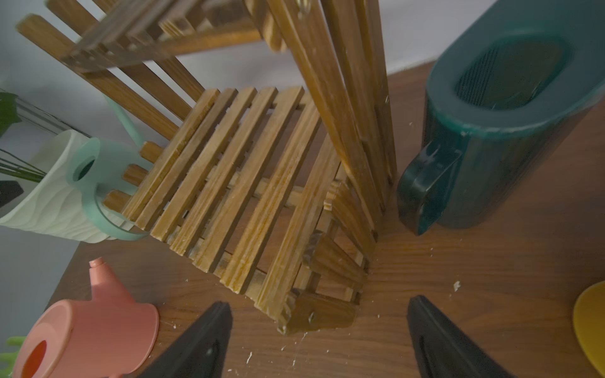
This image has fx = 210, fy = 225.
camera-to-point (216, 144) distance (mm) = 237
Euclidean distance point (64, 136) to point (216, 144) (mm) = 487
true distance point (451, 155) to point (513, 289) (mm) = 173
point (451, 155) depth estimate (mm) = 146
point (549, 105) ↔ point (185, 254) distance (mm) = 274
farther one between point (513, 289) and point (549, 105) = point (513, 289)
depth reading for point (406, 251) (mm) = 268
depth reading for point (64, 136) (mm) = 458
